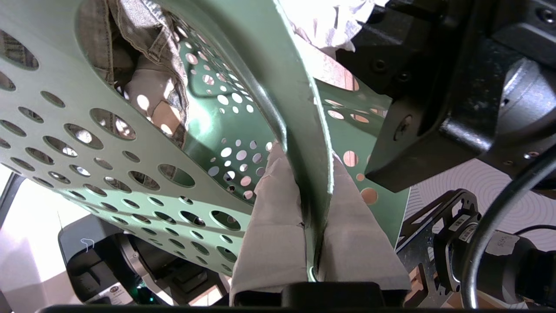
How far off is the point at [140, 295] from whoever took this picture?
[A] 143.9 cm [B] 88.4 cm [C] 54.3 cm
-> C
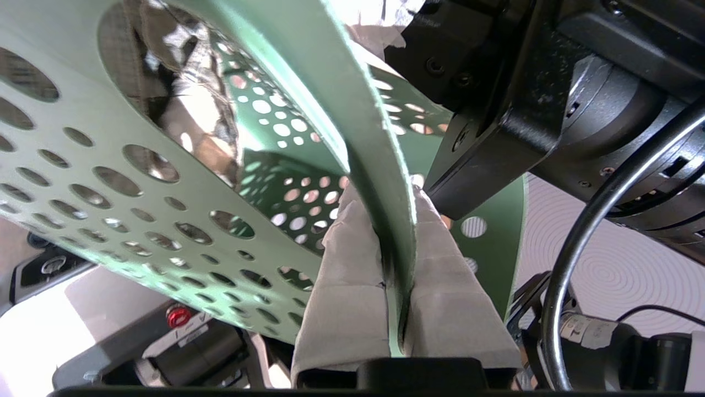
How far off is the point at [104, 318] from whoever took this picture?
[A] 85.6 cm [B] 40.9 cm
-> B
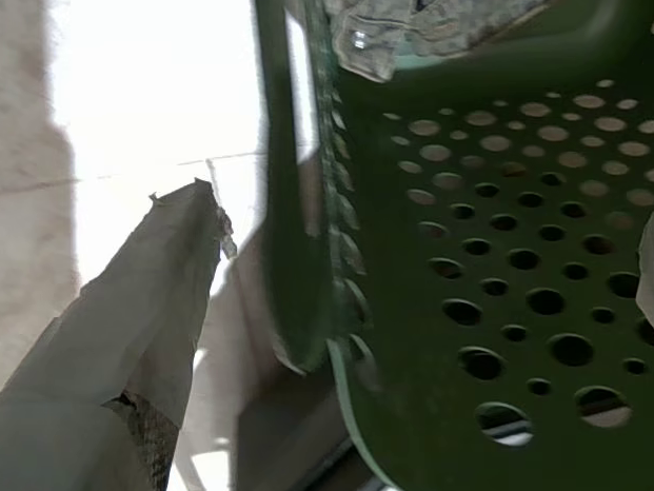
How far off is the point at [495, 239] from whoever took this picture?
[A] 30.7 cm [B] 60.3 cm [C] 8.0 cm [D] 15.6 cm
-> A
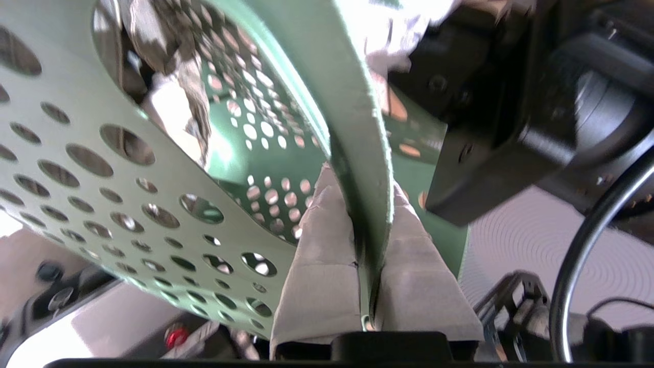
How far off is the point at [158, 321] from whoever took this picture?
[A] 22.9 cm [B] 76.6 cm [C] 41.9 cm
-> C
